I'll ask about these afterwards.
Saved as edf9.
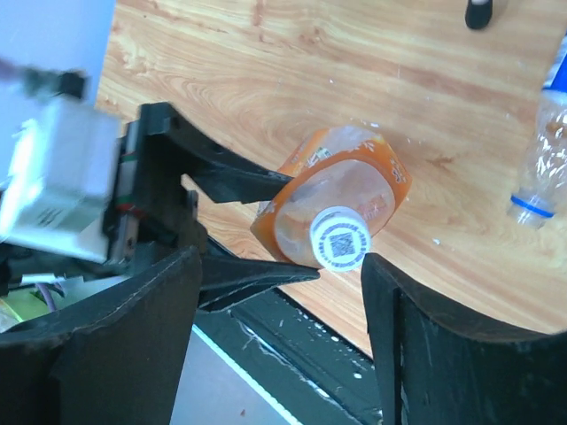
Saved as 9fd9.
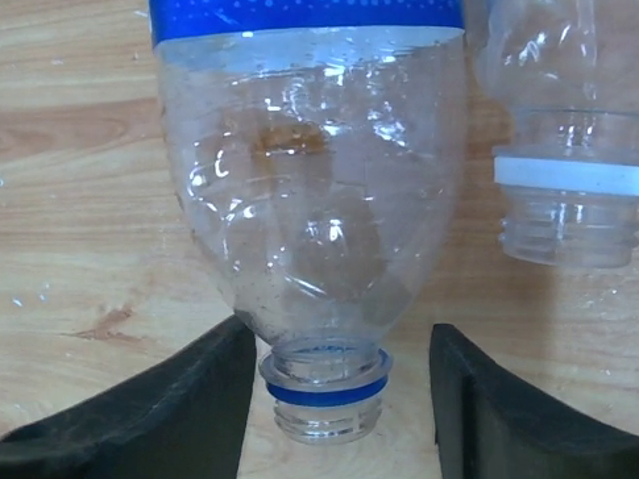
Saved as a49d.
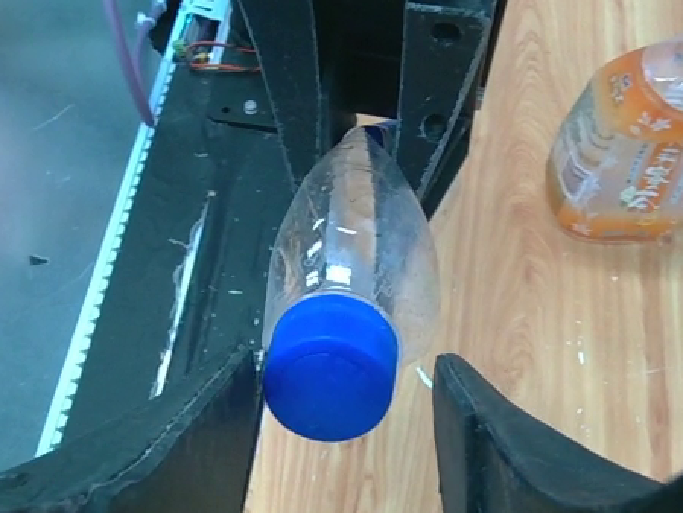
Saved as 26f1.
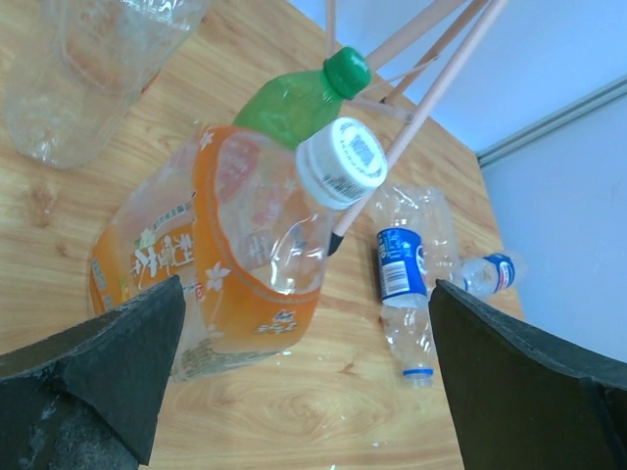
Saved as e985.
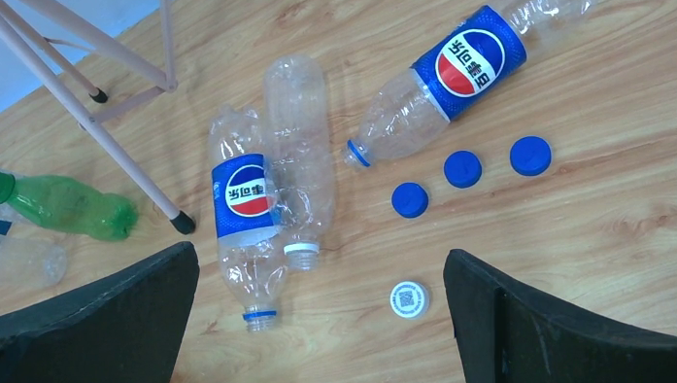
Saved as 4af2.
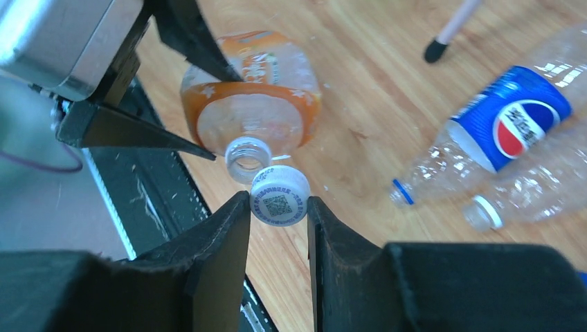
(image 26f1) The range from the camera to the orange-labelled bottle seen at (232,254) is 16.5 cm.
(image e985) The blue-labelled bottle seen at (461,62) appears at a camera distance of 32.8 cm.
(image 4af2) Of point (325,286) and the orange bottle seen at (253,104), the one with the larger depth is the orange bottle seen at (253,104).
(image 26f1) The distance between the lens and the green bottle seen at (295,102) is 29.5 cm.
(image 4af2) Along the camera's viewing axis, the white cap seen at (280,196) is 13.7 cm out.
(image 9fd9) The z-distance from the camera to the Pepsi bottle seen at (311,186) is 10.8 cm.
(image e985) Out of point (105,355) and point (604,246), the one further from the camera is point (604,246).
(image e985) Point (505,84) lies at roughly 36.4 cm from the camera.
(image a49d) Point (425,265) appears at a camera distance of 17.6 cm.
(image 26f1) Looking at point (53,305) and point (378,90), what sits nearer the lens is point (53,305).
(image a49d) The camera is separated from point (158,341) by 44.3 cm.
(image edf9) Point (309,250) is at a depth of 23.2 cm.
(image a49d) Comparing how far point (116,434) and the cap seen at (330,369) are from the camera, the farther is the cap seen at (330,369).
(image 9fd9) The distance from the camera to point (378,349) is 12.9 cm.
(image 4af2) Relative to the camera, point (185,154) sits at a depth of 40.6 cm.
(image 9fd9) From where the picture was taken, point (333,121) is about 10.7 cm away.
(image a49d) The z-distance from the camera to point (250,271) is 47.0 cm.
